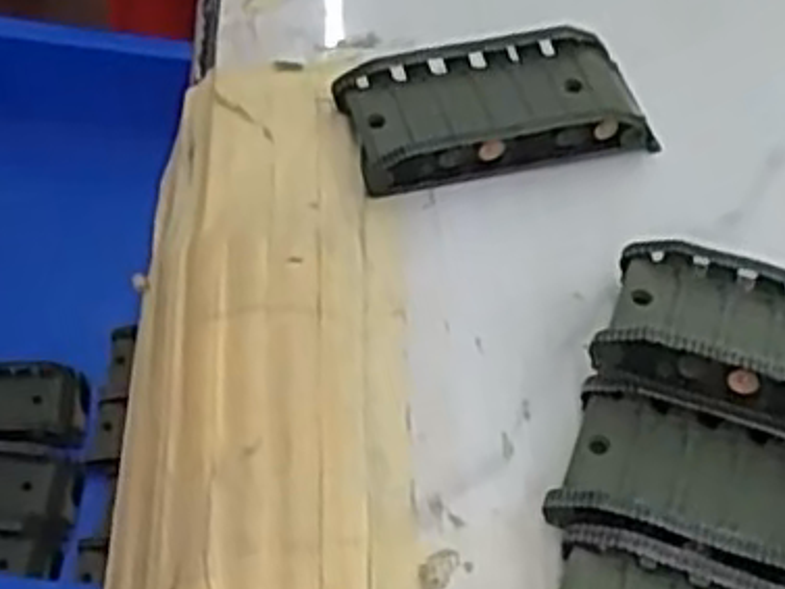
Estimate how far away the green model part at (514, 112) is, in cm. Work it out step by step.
Opposite edges: (351, 133), (627, 83)
Physical span ≈ 8.9 cm
Span in the image = √((627 - 351)² + (133 - 83)²) = 280 px
Focal length ≈ 1210 px
Depth = focal length · physical span / span in the image = 1210 · 8.9 / 280 = 38.5 cm
